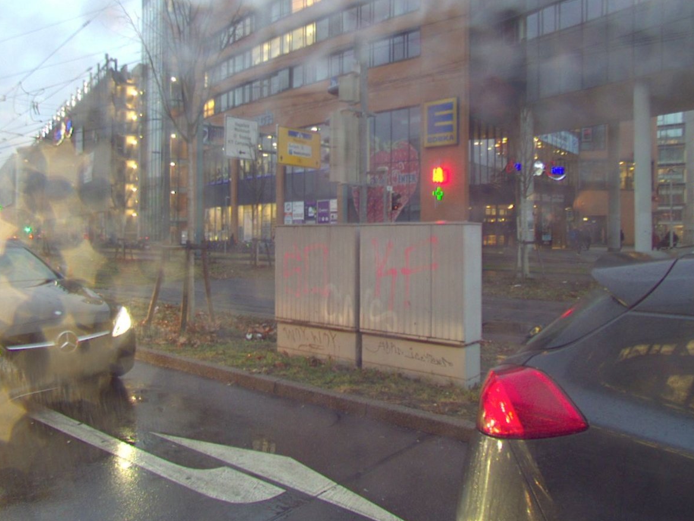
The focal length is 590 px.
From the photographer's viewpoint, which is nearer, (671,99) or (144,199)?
(671,99)

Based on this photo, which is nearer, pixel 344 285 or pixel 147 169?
pixel 344 285

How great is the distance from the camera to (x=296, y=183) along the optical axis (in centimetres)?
3348

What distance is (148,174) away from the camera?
218 ft

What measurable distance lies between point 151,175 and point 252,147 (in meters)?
39.4

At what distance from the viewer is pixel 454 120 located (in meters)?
39.2

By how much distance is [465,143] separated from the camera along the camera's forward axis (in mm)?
39250

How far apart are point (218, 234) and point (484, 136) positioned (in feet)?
89.8

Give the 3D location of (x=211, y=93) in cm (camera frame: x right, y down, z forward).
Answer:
(-192, -231, 817)

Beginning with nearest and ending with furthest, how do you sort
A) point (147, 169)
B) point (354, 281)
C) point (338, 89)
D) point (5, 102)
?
point (354, 281), point (338, 89), point (5, 102), point (147, 169)

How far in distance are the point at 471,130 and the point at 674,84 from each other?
41.7 feet

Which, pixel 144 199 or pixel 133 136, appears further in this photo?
pixel 133 136

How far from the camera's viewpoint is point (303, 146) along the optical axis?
33656mm

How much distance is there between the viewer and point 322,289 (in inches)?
250

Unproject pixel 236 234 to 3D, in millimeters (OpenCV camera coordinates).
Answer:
(-10690, -2466, 56729)

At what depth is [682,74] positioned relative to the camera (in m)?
32.8

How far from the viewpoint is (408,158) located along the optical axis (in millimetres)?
41947

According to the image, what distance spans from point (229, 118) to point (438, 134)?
16.0 metres

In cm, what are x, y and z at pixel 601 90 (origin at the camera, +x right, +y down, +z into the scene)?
(1488, -973, 3582)

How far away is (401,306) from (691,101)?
4104 centimetres

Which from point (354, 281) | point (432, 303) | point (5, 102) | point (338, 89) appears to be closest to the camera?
point (432, 303)

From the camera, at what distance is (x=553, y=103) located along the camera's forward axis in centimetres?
3904

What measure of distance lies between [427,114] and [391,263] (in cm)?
3622
